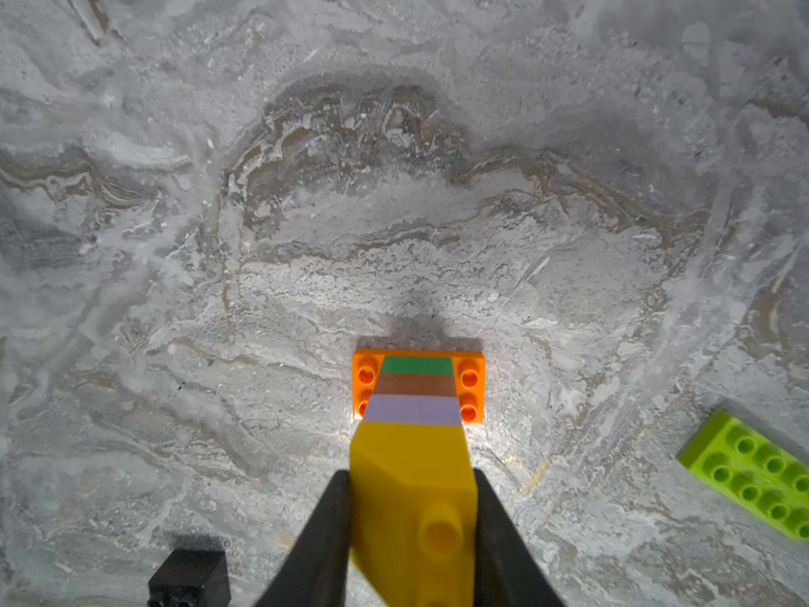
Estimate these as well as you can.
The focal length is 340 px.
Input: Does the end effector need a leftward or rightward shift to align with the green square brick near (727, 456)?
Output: right
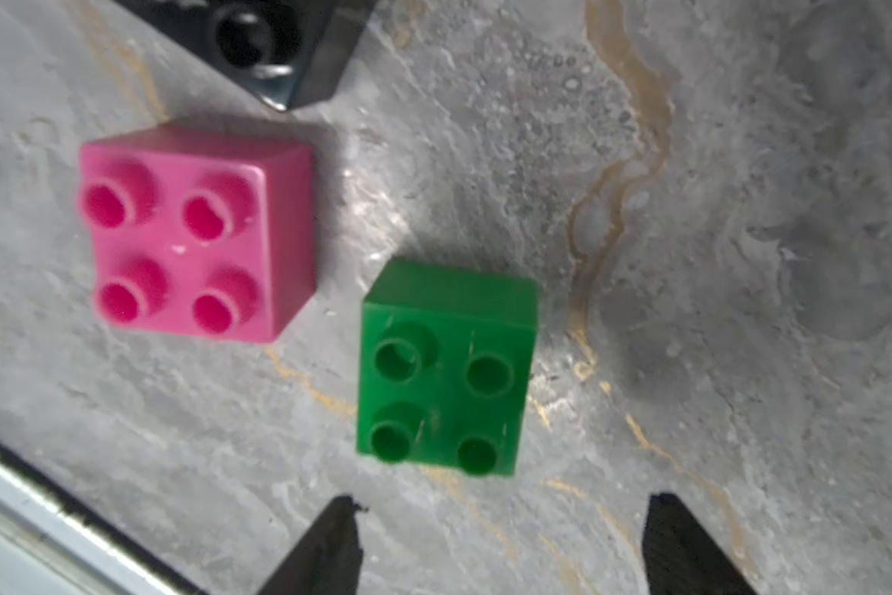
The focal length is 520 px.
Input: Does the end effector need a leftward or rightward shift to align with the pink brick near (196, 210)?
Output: left
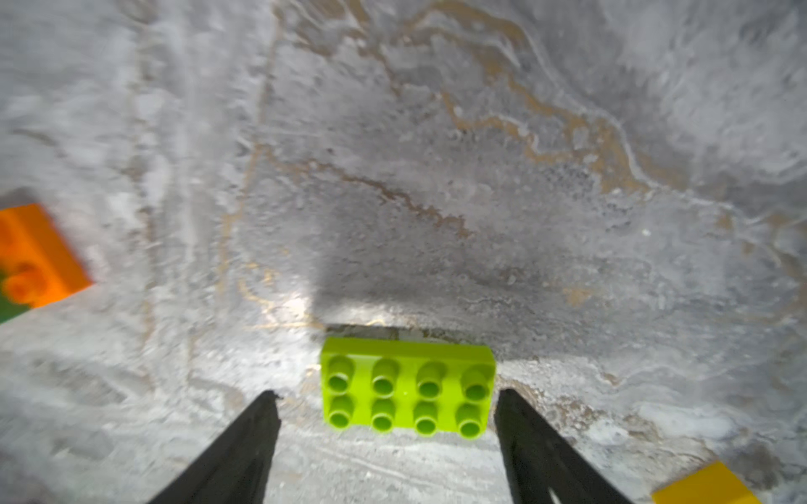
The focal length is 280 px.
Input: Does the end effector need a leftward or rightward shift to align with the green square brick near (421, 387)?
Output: right
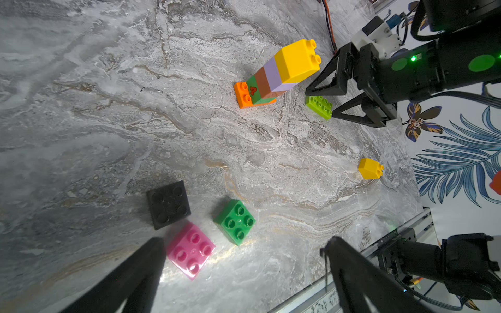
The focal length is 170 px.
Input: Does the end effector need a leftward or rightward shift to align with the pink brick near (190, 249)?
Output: left
